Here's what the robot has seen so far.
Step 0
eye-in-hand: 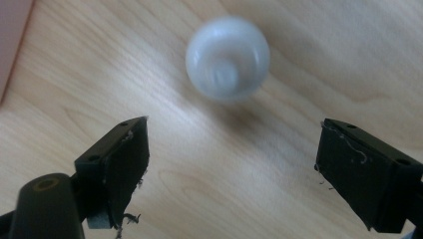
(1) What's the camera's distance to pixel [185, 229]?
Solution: Around 17.2 centimetres
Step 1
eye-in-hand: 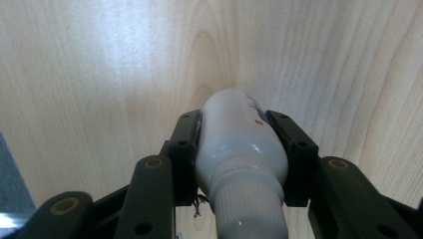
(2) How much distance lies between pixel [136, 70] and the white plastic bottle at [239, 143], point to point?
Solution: Around 7.9 centimetres
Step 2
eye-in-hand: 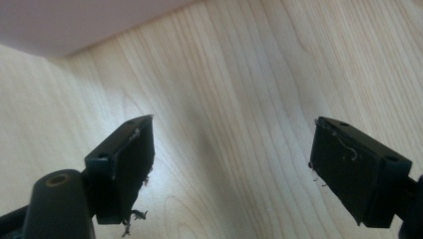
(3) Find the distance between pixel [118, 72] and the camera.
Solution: Around 14.6 centimetres
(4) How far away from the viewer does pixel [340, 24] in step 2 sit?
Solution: Around 15.6 centimetres
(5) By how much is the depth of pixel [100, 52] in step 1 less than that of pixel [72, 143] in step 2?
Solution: 2.9 centimetres
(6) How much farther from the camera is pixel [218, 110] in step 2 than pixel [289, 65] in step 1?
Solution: 2.6 centimetres
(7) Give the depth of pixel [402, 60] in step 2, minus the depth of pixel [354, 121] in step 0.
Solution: 2.7 centimetres
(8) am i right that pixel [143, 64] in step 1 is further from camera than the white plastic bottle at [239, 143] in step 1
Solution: Yes
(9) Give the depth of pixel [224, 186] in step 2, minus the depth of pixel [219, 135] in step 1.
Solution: 7.8 centimetres
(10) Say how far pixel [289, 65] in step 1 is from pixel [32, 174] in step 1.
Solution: Around 18.5 centimetres
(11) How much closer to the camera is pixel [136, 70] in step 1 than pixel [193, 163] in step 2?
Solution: 2.9 centimetres
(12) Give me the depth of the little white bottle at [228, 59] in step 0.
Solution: Around 12.5 centimetres
